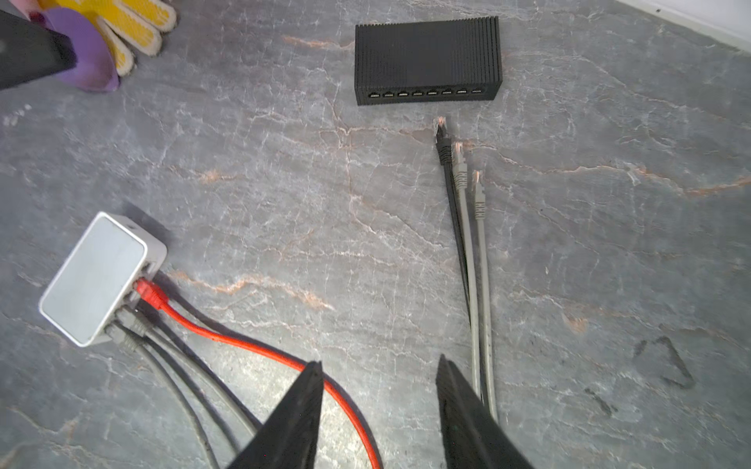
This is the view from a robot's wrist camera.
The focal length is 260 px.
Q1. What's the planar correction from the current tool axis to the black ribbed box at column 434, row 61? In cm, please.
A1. right: 5.7 cm, then up: 10.6 cm

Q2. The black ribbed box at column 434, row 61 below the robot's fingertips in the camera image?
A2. no

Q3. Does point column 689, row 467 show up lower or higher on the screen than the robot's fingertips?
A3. lower

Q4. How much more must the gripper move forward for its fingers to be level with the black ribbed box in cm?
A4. roughly 23.4 cm

